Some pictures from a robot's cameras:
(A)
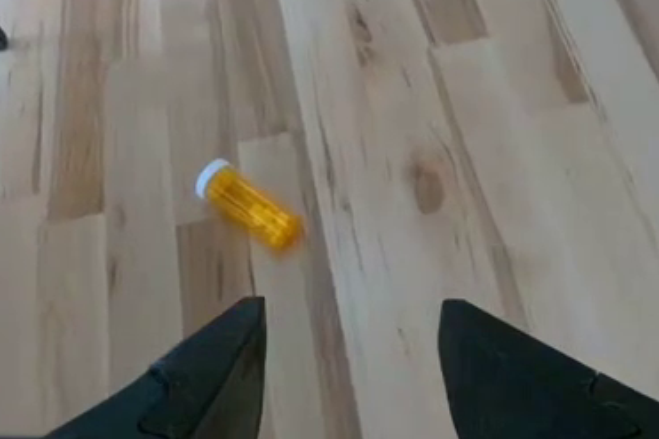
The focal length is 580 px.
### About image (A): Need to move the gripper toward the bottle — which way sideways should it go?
left

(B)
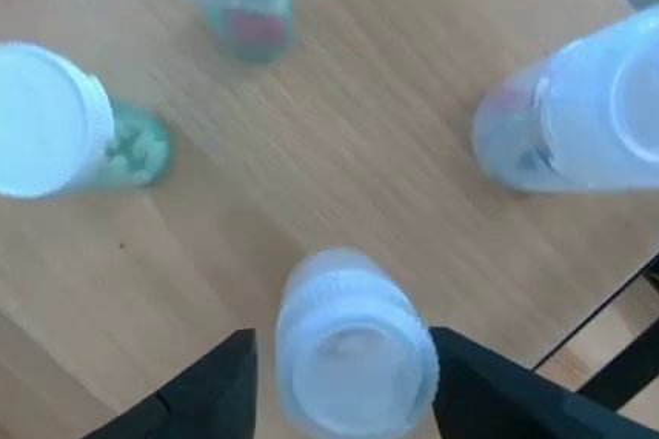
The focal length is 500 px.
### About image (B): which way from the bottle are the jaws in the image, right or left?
left

